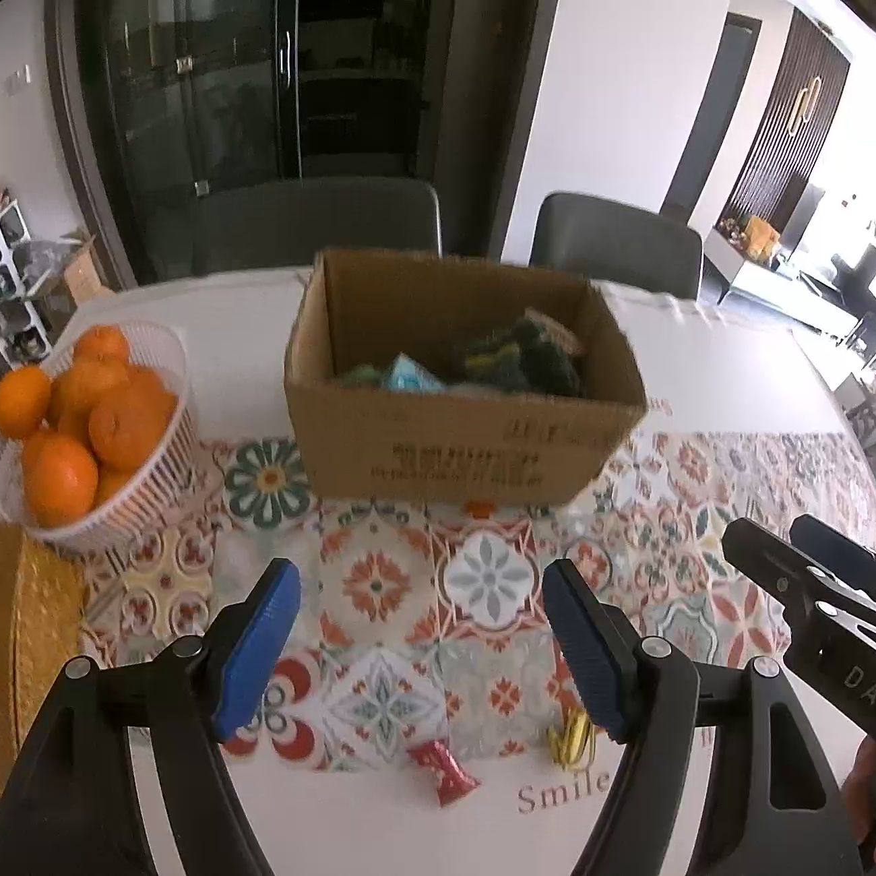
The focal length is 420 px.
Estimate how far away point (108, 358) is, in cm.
28.5
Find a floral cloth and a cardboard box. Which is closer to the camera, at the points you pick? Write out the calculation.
Floral cloth: at (420, 634), depth: about 29.9 cm
Cardboard box: at (367, 305), depth: about 34.1 cm
Compare the depths: 29.9 < 34.1
Closer to the camera: floral cloth
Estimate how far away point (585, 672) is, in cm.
8.1
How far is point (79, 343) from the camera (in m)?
0.314
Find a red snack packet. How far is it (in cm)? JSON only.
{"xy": [453, 783], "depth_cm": 22.5}
